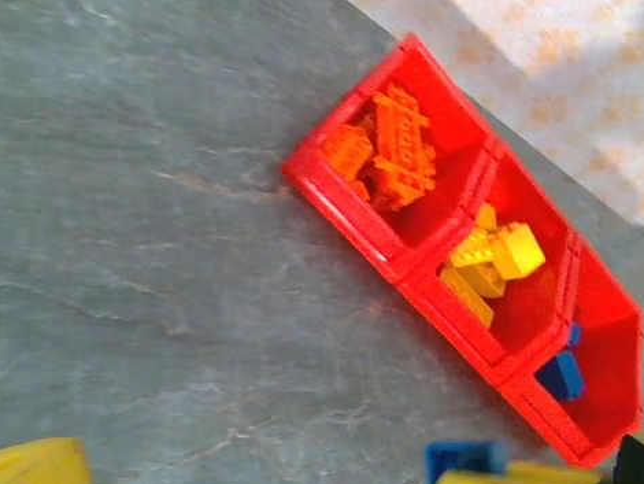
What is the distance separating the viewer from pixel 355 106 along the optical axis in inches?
14.68

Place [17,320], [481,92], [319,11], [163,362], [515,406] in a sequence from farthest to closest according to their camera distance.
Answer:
[481,92]
[319,11]
[515,406]
[163,362]
[17,320]

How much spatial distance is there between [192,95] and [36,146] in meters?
0.119

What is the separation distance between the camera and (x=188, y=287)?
1.074 feet

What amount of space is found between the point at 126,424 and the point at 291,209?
0.626 feet

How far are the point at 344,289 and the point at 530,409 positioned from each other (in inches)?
7.13

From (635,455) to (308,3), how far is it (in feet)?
1.715

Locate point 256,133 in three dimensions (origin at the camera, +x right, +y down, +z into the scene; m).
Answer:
(-0.049, -0.082, 0.415)

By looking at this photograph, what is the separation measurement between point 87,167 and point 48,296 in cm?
8.3

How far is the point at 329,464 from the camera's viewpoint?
1.097 ft

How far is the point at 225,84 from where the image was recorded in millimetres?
416

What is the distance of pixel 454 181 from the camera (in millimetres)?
438

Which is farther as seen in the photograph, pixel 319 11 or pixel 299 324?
pixel 319 11

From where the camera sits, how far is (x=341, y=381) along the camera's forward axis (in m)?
0.367

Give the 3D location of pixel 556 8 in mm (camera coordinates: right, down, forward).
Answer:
(261, -258, 595)

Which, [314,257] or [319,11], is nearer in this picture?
[314,257]

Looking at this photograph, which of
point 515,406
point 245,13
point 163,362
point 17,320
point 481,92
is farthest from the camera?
point 481,92

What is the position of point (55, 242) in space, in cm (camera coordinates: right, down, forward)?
(-14.2, 0.0, 29.1)

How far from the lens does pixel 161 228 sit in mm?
333

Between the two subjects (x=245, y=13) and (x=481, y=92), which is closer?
(x=245, y=13)

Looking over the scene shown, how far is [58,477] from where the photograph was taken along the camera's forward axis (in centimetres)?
8.9

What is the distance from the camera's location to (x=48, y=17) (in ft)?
1.136
